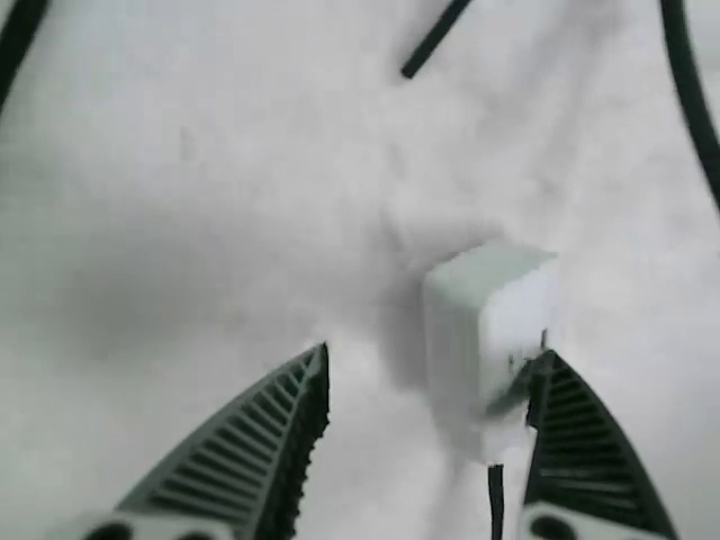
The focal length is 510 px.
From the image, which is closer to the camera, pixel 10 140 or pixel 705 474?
pixel 10 140

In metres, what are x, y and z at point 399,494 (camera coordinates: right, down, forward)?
(0.012, 0.069, 0.158)

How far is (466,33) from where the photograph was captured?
0.096 meters

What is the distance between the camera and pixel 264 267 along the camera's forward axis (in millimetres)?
120

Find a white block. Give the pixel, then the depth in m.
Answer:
[491,326], 0.109 m

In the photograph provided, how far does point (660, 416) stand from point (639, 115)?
86mm

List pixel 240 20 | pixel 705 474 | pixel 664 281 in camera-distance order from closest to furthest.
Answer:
pixel 240 20 < pixel 664 281 < pixel 705 474

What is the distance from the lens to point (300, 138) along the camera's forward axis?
0.106 meters

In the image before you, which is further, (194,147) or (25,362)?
(25,362)

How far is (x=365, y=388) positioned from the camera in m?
0.137

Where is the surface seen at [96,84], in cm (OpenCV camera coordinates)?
(-5.2, -3.7, 10.1)

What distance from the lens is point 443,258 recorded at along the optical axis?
0.119 m

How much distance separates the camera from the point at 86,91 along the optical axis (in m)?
0.101

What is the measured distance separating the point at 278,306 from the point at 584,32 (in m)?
0.087

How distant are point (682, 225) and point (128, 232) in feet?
0.410

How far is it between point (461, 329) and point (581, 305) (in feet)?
0.114

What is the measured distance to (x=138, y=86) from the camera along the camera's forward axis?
0.101 m

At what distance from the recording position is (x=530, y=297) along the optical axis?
0.372ft
